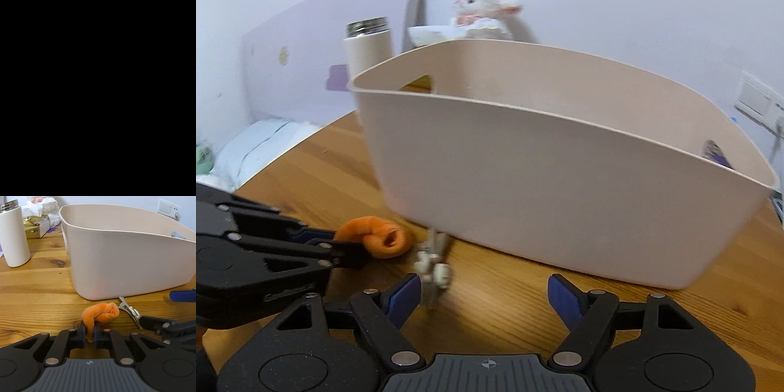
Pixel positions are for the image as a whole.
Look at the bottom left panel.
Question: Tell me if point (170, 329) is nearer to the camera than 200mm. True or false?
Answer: True

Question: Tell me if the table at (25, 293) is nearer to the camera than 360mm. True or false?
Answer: True

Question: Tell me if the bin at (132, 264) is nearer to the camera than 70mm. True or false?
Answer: False

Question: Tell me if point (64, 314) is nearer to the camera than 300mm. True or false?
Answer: True

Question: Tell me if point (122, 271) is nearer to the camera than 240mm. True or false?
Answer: True

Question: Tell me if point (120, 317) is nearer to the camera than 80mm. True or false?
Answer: False

